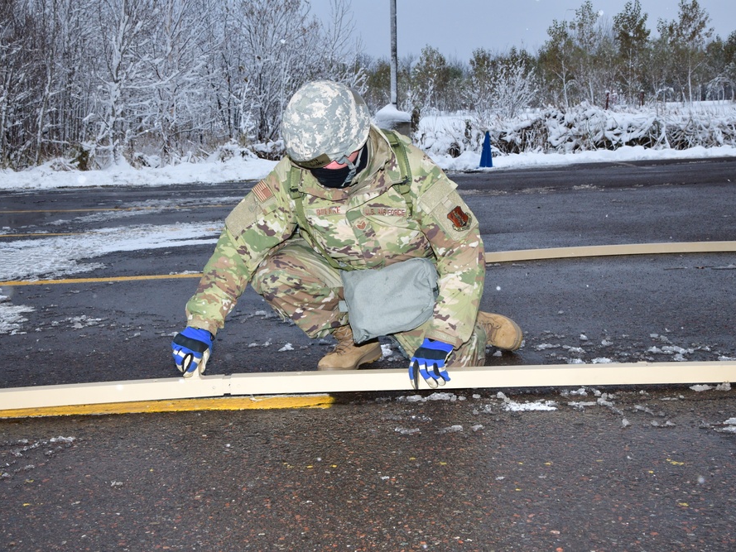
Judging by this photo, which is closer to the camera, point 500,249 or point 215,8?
point 500,249

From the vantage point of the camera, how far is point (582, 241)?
22.5 feet

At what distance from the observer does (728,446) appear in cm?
254

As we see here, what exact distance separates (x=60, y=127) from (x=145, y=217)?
1641cm

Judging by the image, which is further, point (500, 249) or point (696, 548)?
point (500, 249)

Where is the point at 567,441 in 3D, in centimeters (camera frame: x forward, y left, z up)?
(261, -67, -56)

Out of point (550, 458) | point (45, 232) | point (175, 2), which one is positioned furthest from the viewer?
point (175, 2)

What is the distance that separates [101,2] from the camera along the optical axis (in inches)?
938

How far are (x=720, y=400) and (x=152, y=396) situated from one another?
2.19m

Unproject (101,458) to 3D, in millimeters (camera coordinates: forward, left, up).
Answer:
(2616, 912, -623)

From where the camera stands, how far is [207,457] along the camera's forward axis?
8.51ft

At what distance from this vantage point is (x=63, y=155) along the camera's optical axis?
73.5 feet

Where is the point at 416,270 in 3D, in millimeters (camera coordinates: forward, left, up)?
(3128, -195, 24)

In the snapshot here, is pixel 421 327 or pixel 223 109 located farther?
pixel 223 109

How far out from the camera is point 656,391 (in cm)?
303

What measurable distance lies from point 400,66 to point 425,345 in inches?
2707

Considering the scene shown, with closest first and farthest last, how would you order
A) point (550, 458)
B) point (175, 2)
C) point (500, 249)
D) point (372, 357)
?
point (550, 458)
point (372, 357)
point (500, 249)
point (175, 2)

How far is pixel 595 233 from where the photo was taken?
7.21m

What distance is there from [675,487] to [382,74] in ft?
227

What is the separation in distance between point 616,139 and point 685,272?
16085mm

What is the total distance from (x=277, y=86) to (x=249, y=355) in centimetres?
2243

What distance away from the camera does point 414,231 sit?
3089 millimetres

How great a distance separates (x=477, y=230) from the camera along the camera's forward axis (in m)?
2.98
